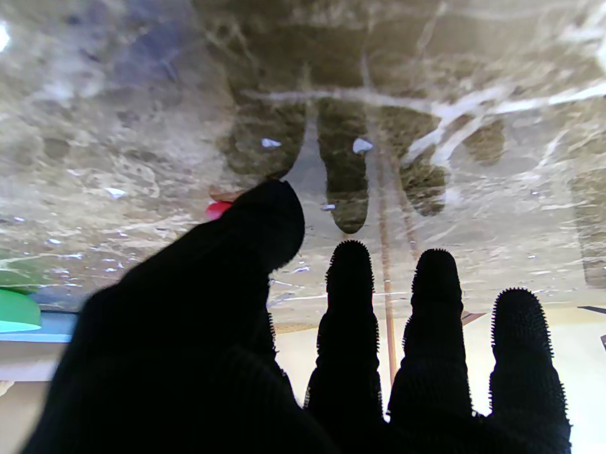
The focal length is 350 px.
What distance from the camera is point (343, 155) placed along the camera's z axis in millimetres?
100

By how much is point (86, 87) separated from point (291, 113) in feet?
0.15

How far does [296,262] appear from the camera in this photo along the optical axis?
205mm

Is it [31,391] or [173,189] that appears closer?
[173,189]

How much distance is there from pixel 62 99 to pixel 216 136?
3.4 cm

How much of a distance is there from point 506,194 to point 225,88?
0.10 meters

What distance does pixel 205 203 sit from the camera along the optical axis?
131mm

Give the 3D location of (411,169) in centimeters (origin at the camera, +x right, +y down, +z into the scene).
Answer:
(3.4, -1.8, 10.7)

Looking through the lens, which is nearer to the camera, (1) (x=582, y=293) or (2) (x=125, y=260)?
(2) (x=125, y=260)

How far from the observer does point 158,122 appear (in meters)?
0.09

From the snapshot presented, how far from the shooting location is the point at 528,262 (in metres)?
0.21

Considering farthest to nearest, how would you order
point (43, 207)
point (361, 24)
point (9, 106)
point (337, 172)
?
point (43, 207) → point (337, 172) → point (9, 106) → point (361, 24)

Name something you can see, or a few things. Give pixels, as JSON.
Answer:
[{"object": "red candy", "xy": [217, 210]}]

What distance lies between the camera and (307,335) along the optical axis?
2.009ft

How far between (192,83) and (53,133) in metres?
0.04

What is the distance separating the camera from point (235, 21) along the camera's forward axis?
0.203 feet

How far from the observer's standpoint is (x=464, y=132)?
0.09 meters

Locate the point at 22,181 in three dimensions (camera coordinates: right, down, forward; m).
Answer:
(-0.089, -0.014, 0.115)
